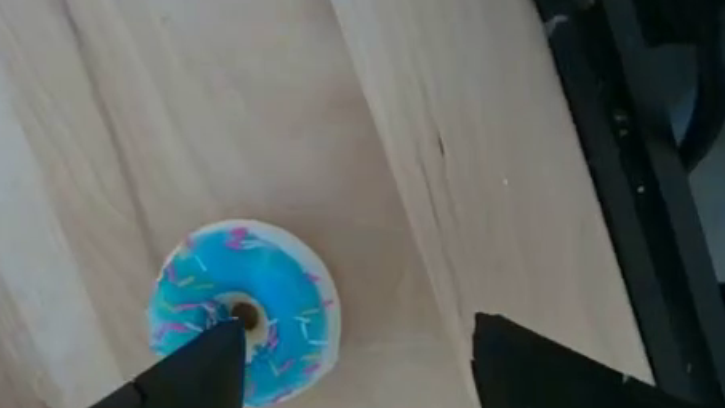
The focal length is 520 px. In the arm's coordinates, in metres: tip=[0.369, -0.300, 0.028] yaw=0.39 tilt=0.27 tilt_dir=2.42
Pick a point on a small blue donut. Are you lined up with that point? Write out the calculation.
Small blue donut: pixel (240, 263)
Where the gripper would land: (358, 301)
Gap right in the image ≈ -0.026 m
Gap up in the image ≈ 0.013 m
Image right, in the arm's axes = (cos(yaw), sin(yaw)) = (cos(0.39), sin(0.39)) = (0.925, 0.380)
Image up, in the arm's axes = (-sin(yaw), cos(yaw)) = (-0.380, 0.925)
Move = gap right × image right + gap up × image up = -0.026 × (0.925, 0.380) + 0.013 × (-0.380, 0.925) = (-0.029, 0.002) m
Goal = tip + move = (0.369, -0.300) + (-0.029, 0.002) = (0.340, -0.298) m
Length of the move = √((-0.029)² + 0.002²) = 0.029 m
Lined up (within 0.02 m)? 0.029 ≥ 0.02, so no
